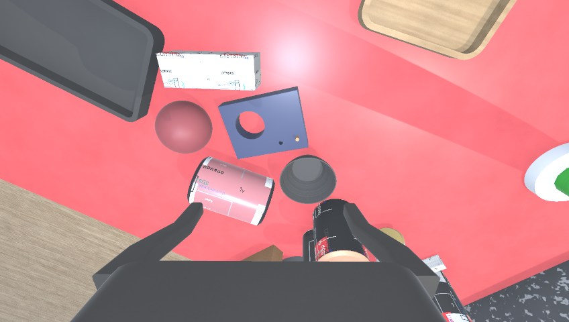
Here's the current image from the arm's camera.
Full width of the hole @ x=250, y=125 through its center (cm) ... 4.0
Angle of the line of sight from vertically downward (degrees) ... 31
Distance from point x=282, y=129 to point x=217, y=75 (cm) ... 10.1
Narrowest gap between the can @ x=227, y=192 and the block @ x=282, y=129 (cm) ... 1.2
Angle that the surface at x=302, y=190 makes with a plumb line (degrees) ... 25
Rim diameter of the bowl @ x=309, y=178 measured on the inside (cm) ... 7.8
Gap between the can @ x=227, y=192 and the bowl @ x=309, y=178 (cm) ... 0.9
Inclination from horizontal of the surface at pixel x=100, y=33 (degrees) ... 0
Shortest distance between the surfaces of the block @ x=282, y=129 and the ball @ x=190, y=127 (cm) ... 1.5
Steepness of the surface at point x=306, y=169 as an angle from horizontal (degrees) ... 0
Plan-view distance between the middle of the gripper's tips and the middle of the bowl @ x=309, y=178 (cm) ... 8.2
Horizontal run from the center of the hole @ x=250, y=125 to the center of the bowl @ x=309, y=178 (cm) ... 11.1
